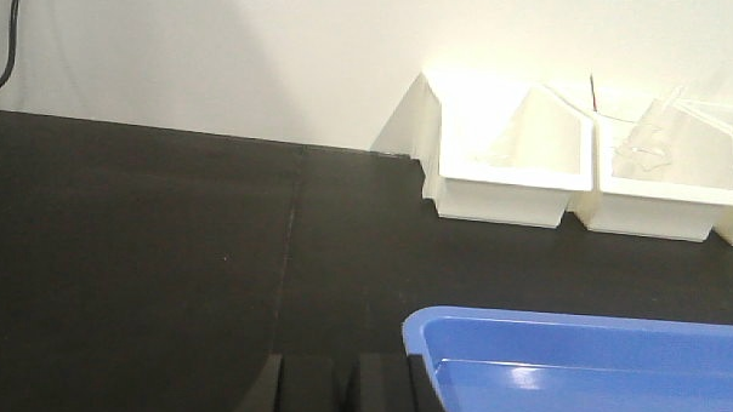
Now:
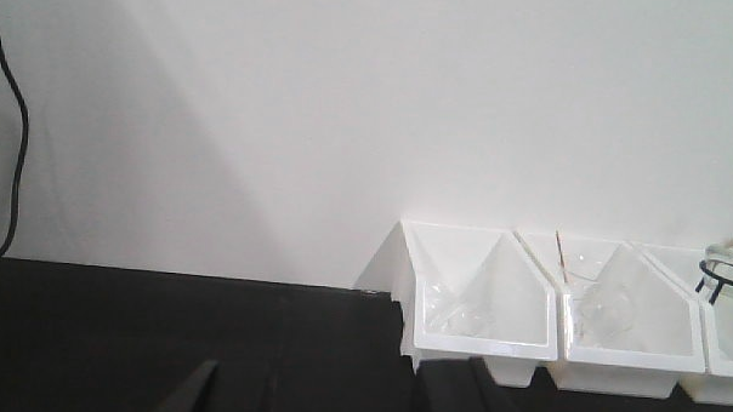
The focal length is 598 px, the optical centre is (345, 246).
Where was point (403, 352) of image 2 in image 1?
[425, 195]
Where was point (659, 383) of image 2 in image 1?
[696, 222]
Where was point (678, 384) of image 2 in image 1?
[715, 230]
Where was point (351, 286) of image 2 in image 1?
[368, 148]
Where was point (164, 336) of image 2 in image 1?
[175, 175]
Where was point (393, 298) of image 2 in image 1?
[413, 156]
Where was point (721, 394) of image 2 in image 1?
out of view
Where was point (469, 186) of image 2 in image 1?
[496, 32]
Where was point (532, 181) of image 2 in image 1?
[564, 26]
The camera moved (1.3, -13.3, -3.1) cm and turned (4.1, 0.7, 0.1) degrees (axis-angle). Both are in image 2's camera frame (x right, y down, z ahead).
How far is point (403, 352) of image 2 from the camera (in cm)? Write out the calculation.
Same point in image 1: (425, 195)
Lens distortion: small
Without the rotation = (425, 195) rotated by (-4.1, -0.7, -0.1) degrees = (417, 238)
Parallax in y = 238 - 352 = -114 px
Pixels from centre = 238 - 246 = -8 px
Depth = (focal length * move down - pixels from centre * move ahead) / parallax = (598 * (-13.3) - (-8) * (-3.1)) / (-114) = (-7953.4 - 24.8) / (-114) = -7978.2 / (-114) = 70.0 cm
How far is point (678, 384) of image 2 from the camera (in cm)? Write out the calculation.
Same point in image 1: (715, 230)
Lens distortion: small
Without the rotation = (715, 230) rotated by (-4.1, -0.7, -0.1) degrees = (705, 272)
Parallax in y = 272 - 384 = -112 px
Pixels from centre = 272 - 246 = 26 px
Depth = (focal length * move down - pixels from centre * move ahead) / parallax = (598 * (-13.3) - 26 * (-3.1)) / (-112) = (-7953.4 - (-80.6)) / (-112) = -7872.8 / (-112) = 70.3 cm
